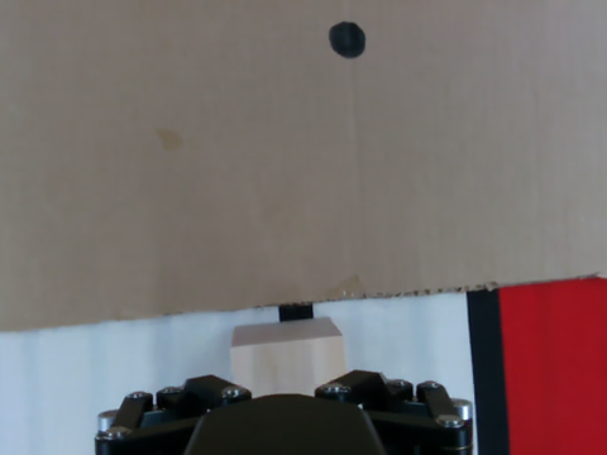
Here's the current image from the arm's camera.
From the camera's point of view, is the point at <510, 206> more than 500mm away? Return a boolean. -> false
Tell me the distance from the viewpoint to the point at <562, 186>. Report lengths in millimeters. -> 360
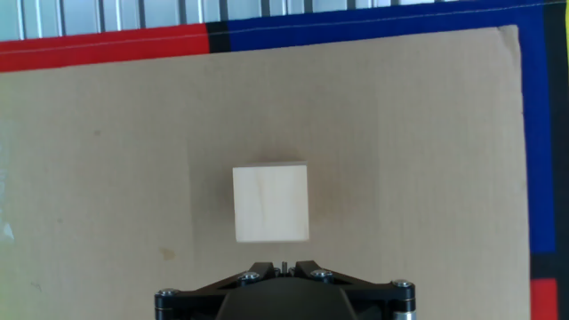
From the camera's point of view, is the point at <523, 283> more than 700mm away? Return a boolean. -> false
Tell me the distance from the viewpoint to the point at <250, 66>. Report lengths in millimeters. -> 376
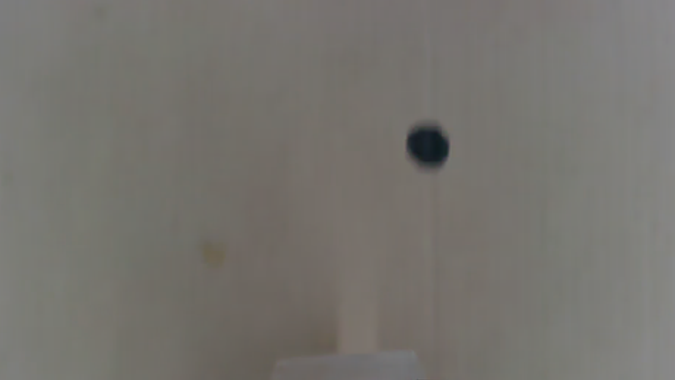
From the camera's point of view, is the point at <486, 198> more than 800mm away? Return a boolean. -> false
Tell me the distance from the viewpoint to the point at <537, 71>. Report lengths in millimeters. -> 340
